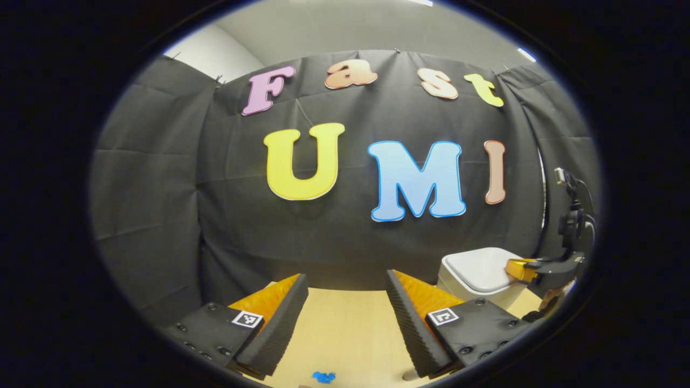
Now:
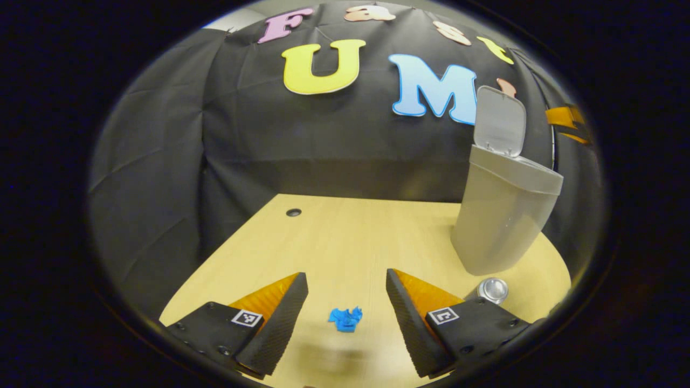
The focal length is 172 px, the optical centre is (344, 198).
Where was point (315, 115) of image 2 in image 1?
[299, 221]
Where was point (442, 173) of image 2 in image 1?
[424, 266]
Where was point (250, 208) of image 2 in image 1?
[248, 288]
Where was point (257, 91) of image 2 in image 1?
[245, 187]
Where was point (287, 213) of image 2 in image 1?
hidden
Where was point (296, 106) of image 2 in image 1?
[282, 206]
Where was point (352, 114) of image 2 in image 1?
[333, 221]
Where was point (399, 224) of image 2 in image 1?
[377, 320]
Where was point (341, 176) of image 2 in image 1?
[326, 275]
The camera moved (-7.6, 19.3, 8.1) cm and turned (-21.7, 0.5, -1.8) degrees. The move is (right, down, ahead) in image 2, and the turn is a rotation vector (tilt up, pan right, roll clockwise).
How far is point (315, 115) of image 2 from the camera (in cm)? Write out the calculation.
Match in image 1: (299, 221)
Lens distortion: too large to triangulate
Depth ≈ 56.3 cm
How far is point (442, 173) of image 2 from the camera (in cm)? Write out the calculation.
Match in image 1: (424, 266)
Lens distortion: too large to triangulate
Depth ≈ 60.2 cm
